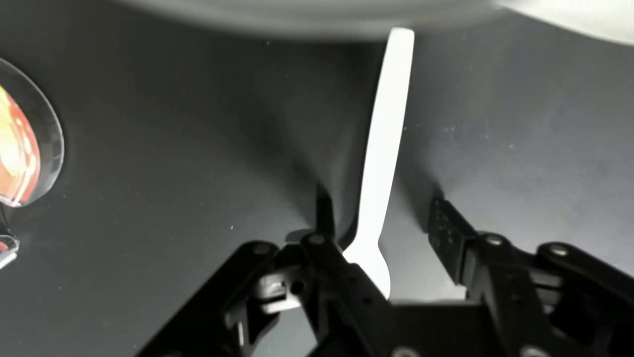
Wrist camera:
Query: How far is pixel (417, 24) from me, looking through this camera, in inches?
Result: Maybe 5.5in.
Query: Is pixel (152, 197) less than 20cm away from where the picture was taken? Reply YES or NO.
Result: YES
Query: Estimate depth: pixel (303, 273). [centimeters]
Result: About 11.7cm from the camera.
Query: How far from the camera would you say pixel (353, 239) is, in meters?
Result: It's roughly 0.173m from the lens.
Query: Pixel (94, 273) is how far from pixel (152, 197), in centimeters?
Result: The distance is about 5.4cm.
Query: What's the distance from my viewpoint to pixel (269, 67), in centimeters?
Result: 14.6cm, roughly.
